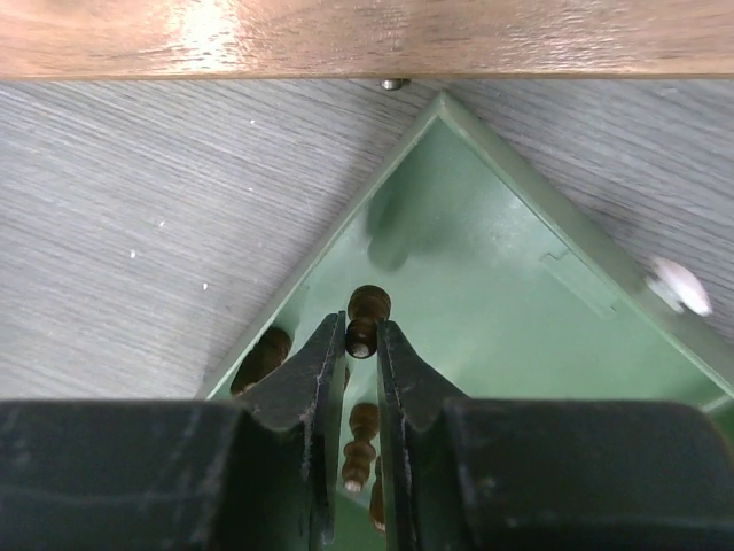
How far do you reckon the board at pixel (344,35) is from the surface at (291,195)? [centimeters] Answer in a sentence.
The board at pixel (344,35) and the surface at (291,195) are 6.7 cm apart.

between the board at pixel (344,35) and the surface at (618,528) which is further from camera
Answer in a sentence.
For the board at pixel (344,35) versus the surface at (618,528), the deeper object is the board at pixel (344,35).

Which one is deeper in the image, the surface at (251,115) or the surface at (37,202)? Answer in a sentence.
In this photo, of the surface at (37,202) and the surface at (251,115), the more distant one is the surface at (37,202).

